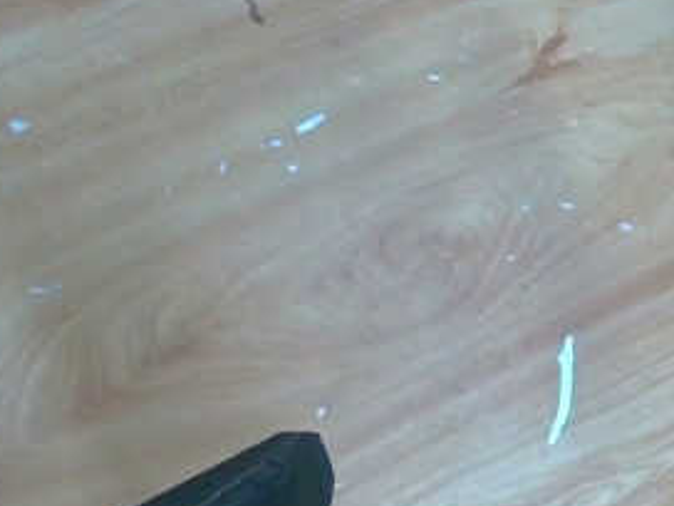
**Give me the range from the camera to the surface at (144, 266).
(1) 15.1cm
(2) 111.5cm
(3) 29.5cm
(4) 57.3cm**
(3) 29.5cm

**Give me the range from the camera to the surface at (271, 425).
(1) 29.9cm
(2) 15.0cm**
(1) 29.9cm

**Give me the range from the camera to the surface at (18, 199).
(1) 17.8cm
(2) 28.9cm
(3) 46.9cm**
(2) 28.9cm

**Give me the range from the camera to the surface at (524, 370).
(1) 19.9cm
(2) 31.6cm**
(2) 31.6cm

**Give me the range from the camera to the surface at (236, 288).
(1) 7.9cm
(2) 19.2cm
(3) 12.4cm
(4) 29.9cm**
(4) 29.9cm

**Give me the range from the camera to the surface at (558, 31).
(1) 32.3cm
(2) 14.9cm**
(1) 32.3cm

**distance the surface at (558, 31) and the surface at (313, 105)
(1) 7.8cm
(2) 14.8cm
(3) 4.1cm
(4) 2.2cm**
(1) 7.8cm

